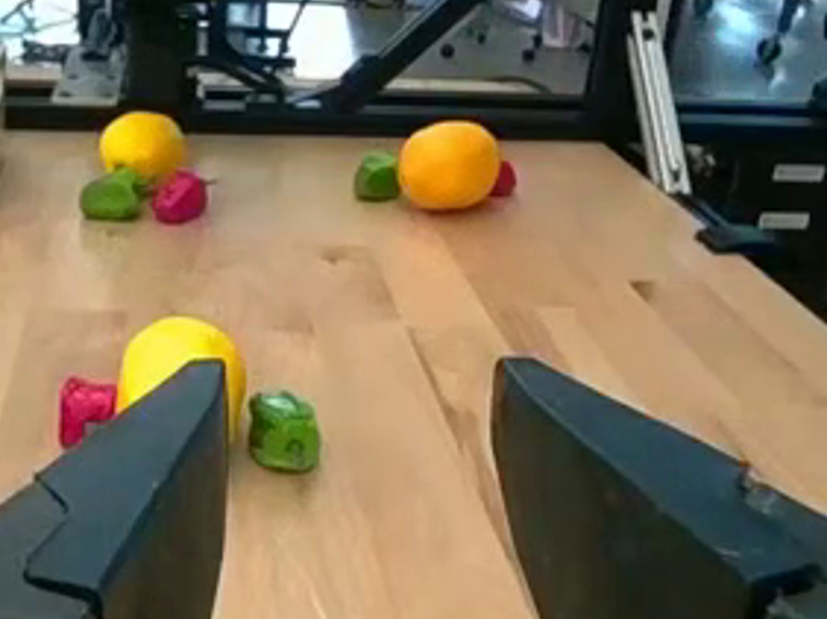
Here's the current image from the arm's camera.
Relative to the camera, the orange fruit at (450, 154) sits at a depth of 60.0 centimeters.
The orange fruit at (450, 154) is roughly 6.1 centimeters across.
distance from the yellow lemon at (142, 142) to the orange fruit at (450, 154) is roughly 19.4 centimeters
